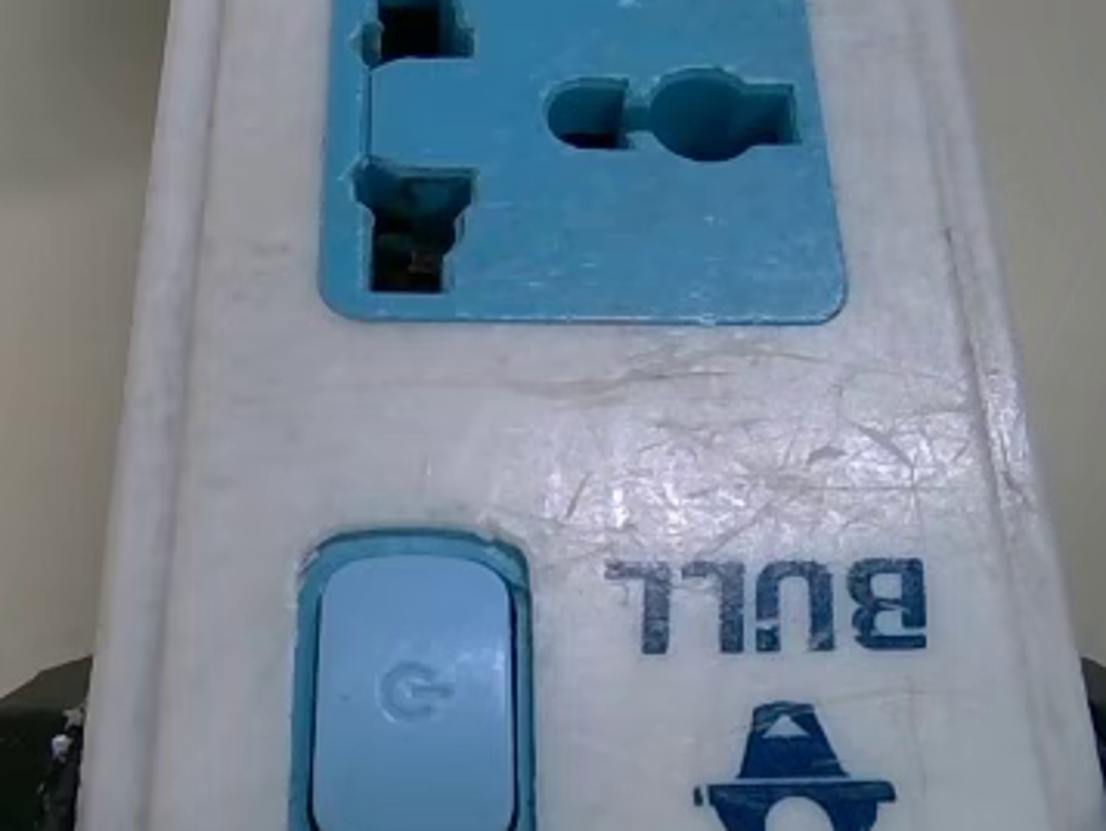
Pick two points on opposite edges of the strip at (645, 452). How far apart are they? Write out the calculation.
Physical span ~ 5.4 cm
Opposite edges: (119, 452), (1030, 452)
Apparent span = 1030 - 119 = 911 px
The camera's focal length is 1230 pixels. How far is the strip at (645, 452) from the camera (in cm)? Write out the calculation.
Depth = focal length * physical span / apparent span = 1230 * 5.4 / 911 = 7.3 cm
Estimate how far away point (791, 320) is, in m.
0.07
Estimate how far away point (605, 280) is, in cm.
7.7
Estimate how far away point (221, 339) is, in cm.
7.6
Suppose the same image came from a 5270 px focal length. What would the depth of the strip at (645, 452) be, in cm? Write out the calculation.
Depth = focal length * physical span / apparent span = 5270 * 5.4 / 911 = 31.2 cm
